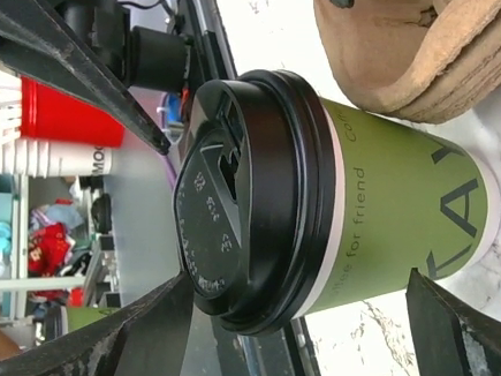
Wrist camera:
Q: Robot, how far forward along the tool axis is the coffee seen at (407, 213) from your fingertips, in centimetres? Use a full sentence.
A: The forward offset of the coffee seen at (407, 213) from the gripper's fingertips along the approach axis is 2.0 cm.
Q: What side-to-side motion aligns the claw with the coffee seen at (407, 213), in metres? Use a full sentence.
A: The arm's lateral step to align the jaws with the coffee seen at (407, 213) is 0.036 m right.
